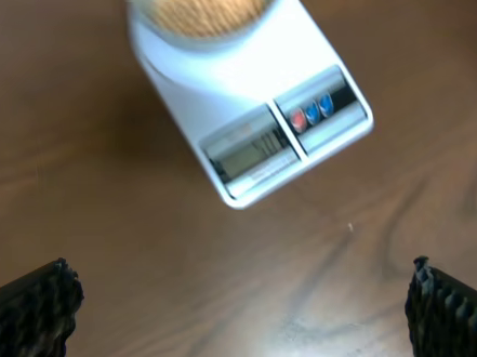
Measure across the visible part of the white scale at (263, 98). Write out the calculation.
Real size ≈ 15.3 cm
Edge pixels: (175, 121), (321, 32)
Size in pixels = √((321 − 175)² + (121 − 32)²) = 171 px
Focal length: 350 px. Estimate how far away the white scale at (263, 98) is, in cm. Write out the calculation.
Depth = focal length × real size ÷ size in pixels = 350 × 15.3 ÷ 171 = 31.3 cm
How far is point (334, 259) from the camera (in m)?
0.298
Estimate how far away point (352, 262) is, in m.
0.298
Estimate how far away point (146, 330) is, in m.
0.279
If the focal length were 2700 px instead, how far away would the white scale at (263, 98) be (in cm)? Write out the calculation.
Depth = focal length × real size ÷ size in pixels = 2700 × 15.3 ÷ 171 = 241.6 cm
